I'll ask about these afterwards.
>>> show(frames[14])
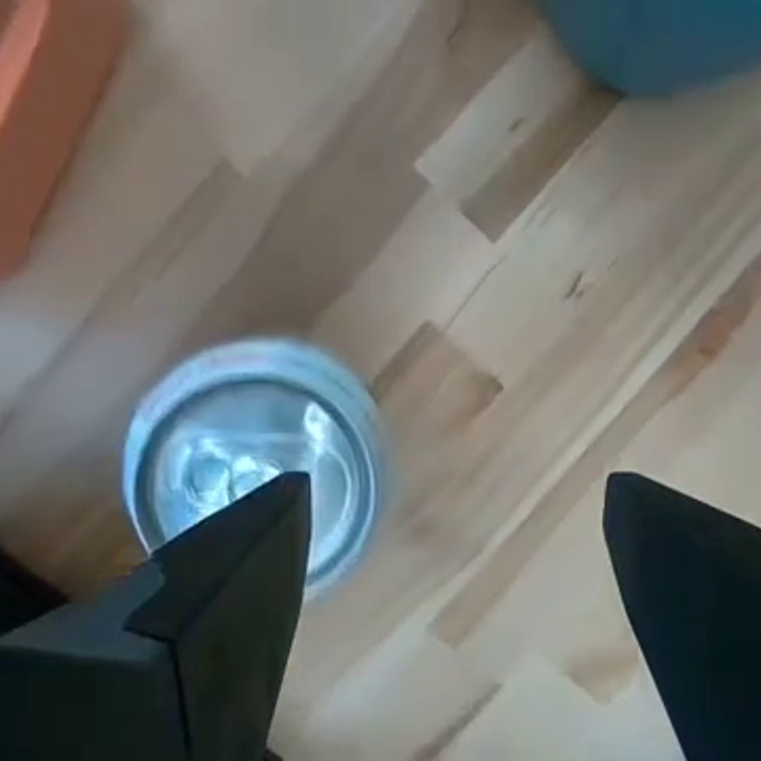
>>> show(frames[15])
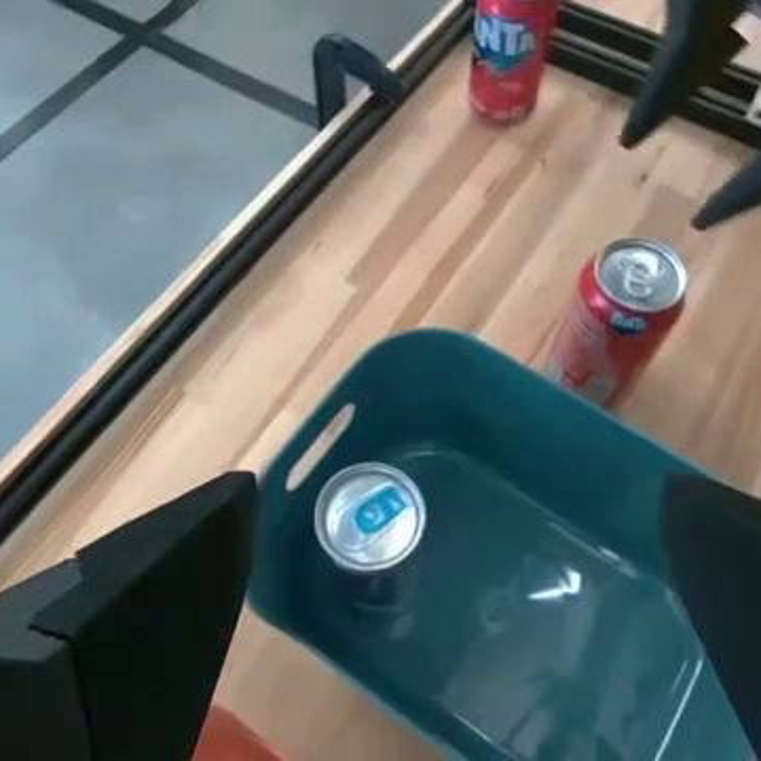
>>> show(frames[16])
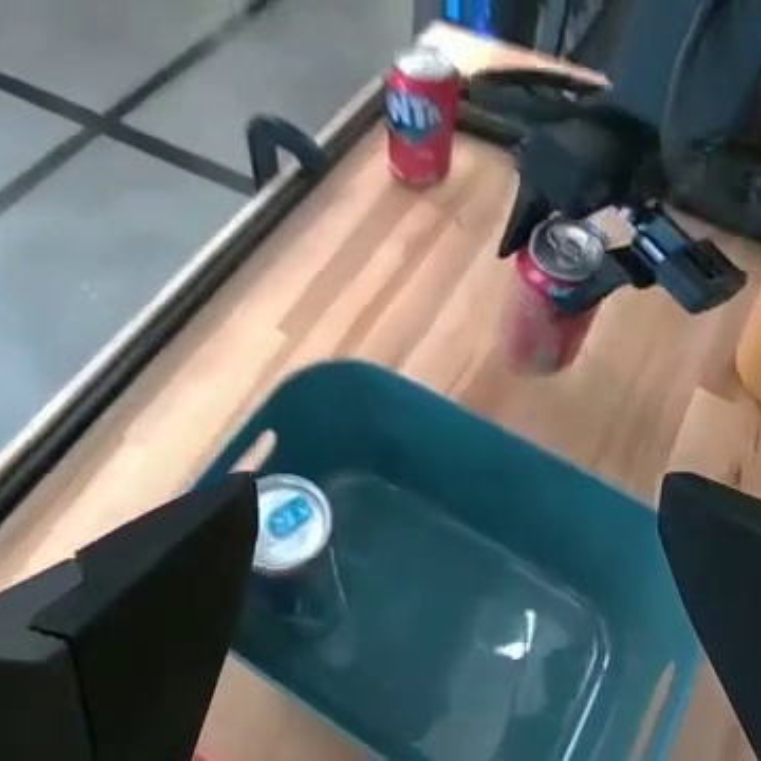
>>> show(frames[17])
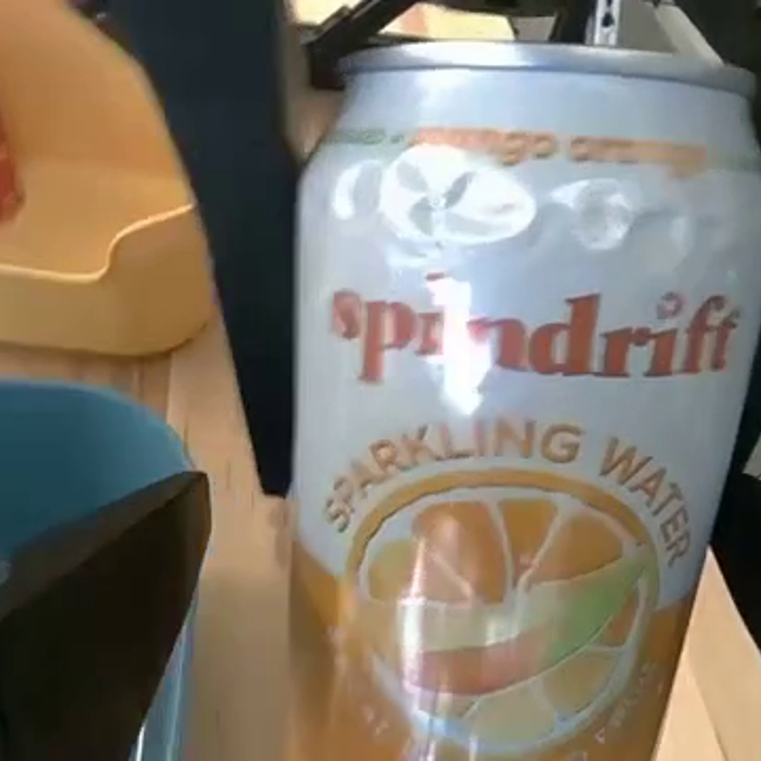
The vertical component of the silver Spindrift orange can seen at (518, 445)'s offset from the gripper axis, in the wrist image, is 2.5 centimeters up.
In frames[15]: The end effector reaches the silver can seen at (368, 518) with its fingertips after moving 2.8 centimeters to the left, 11.2 centimeters down and 18.3 centimeters forward.
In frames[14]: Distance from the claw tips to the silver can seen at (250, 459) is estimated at 6.2 centimeters.
